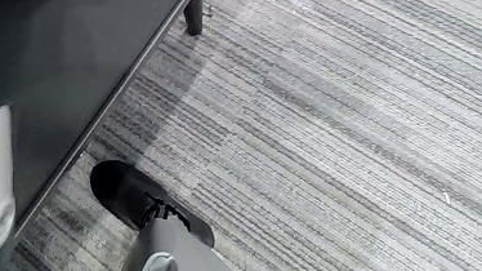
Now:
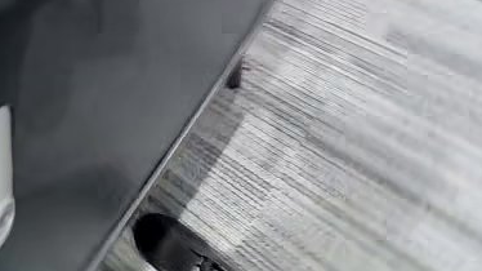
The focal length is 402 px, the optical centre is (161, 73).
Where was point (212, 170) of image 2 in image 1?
[169, 118]
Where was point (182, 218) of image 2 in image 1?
[139, 164]
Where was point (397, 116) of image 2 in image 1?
[354, 62]
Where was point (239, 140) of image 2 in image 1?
[197, 87]
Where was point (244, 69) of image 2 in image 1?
[204, 15]
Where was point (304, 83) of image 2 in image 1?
[266, 30]
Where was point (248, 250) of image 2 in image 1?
[203, 193]
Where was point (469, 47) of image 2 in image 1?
out of view
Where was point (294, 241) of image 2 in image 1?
[249, 183]
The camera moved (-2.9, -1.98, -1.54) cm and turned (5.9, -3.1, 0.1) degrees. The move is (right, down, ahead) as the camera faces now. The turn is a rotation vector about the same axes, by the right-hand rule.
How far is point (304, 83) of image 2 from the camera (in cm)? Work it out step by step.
Same point in image 1: (266, 30)
Lens distortion: small
With the camera's turn undone = (266, 30) rotated by (-5.9, 3.1, -0.1) degrees = (289, 71)
Disparity in x = 289 − 304 = -15 px
Pixels from centre = 289 − 161 = 128 px
Depth = (focal length × move right − pixels from centre × move ahead) ÷ disparity = (402 × (-2.9) − 128 × (-1.54)) ÷ (-15) = (-1165.8 − (-197.12)) ÷ (-15) = -968.68 ÷ (-15) = 64.6 cm
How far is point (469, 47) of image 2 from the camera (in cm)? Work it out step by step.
Same point in image 1: out of view, so can't triangulate
Depth by eye ≈ 61.1 cm
